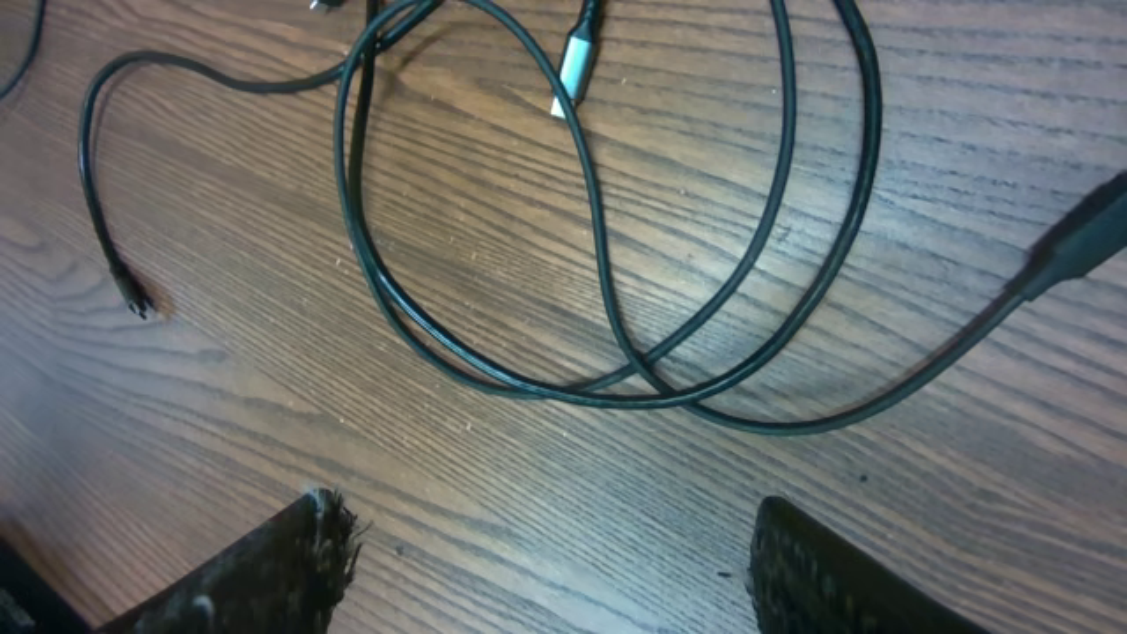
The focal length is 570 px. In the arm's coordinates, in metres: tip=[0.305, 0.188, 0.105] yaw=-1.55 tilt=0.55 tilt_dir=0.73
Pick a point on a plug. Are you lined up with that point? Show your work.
Plug: pixel (1085, 238)
Going straight down, the gripper lands at: (677, 412)
Error right in the picture ≈ 0.109 m
Error up in the picture ≈ 0.055 m
Picture right, in the arm's axes = (cos(yaw), sin(yaw)) = (cos(-1.55), sin(-1.55)) = (0.021, -1.000)
Picture up, in the arm's axes = (-sin(yaw), cos(yaw)) = (1.000, 0.021)
Move = error right × picture right + error up × picture up = 0.109 × (0.021, -1.000) + 0.055 × (1.000, 0.021) = (0.057, -0.108) m
Target = tip + move = (0.305, 0.188) + (0.057, -0.108) = (0.362, 0.080) m
Length of the move = √(0.057² + (-0.108)²) = 0.122 m
Lined up (within 0.02 m)? 0.122 ≥ 0.02, so no
